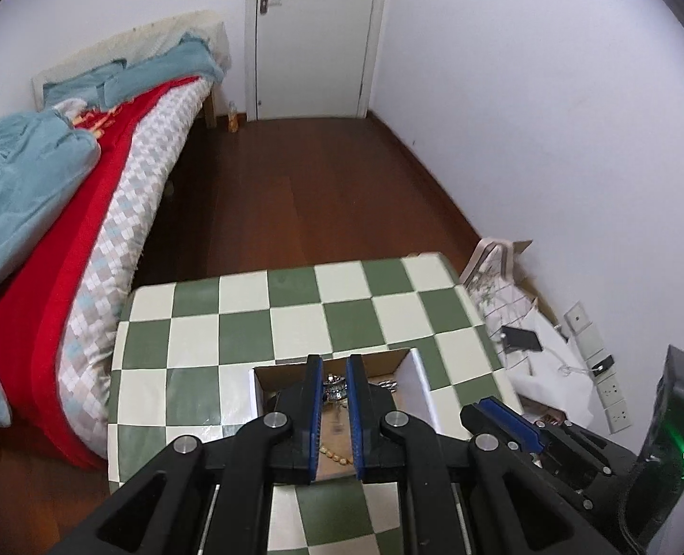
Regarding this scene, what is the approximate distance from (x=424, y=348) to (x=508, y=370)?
0.446 meters

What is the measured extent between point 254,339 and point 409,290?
0.822 ft

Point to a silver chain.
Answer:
[336, 387]

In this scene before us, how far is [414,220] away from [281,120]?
1.361 meters

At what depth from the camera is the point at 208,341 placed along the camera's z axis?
14.22 inches

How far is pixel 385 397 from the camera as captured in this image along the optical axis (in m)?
0.087

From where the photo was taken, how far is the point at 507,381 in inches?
14.62

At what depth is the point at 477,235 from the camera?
3.908ft

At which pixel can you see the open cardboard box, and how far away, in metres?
[420,383], 0.293 metres

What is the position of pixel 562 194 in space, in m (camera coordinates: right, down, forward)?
(0.709, -0.270, 0.712)

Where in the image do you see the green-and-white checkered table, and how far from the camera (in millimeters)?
(244, 325), 384 millimeters

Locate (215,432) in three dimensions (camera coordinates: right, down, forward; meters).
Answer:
(-0.149, 0.183, 0.286)

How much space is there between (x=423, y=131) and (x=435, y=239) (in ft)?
2.225

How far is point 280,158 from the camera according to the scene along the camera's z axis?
1.552 metres

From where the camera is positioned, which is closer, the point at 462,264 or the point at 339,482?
the point at 339,482

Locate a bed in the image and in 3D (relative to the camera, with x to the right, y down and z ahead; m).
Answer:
(91, 211), at (-0.534, -0.146, 0.441)

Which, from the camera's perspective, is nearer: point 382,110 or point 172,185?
point 172,185

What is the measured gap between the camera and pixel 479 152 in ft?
3.503

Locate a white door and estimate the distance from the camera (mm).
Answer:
(311, 38), 1507 mm

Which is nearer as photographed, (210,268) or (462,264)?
(210,268)

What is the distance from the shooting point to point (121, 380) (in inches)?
11.72

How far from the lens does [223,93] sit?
1670mm
